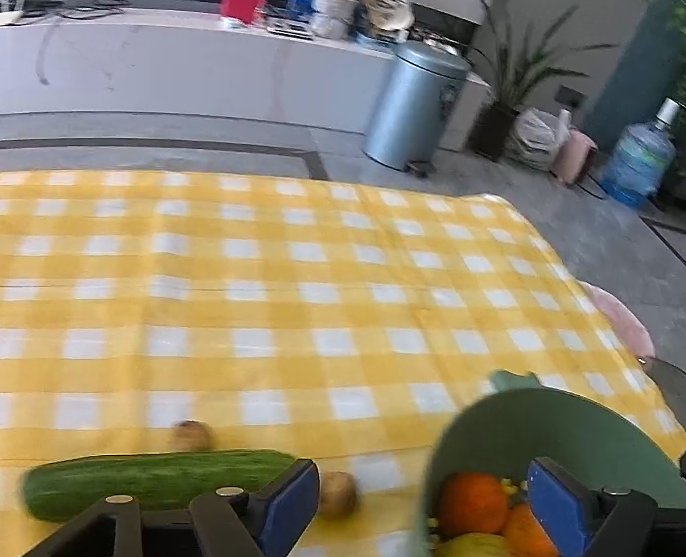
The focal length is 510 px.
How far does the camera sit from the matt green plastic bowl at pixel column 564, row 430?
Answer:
approx. 29.1 centimeters
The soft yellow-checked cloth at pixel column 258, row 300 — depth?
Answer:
approx. 40.0 centimeters
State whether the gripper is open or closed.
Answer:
The gripper is open.
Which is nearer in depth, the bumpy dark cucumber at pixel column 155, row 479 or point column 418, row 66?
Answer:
the bumpy dark cucumber at pixel column 155, row 479
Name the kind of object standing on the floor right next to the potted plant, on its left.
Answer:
A metallic pedal bin.
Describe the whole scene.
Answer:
A table covered with a yellow and white checked cloth holds a long green vegetable, two small round brown items and a green bowl with orange and yellow-green produce in it. Dark gripper fingers with blue pads reach in from the bottom edge. Behind the table, a grey floor leads to a cluttered white counter, a metallic bin, a potted plant and a large blue water bottle.
